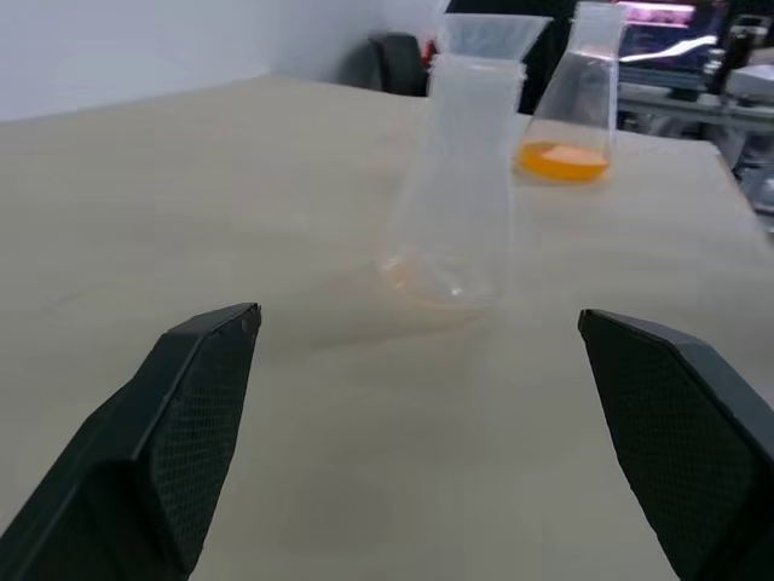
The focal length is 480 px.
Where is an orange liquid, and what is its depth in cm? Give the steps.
Location: (554, 160)
Edges: (520, 152), (603, 171)
Size in the image = √((603 − 520)² + (171 − 152)²) = 85 px
Physical size ≈ 8.3 cm
Distance from the camera = focal length × physical size / size in the image = 480 × 8.3 / 85 = 46.9 cm
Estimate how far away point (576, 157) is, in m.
0.455
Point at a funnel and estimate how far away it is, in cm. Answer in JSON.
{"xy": [479, 30], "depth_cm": 19.6}
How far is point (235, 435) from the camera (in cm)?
8.5
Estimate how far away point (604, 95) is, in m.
0.422
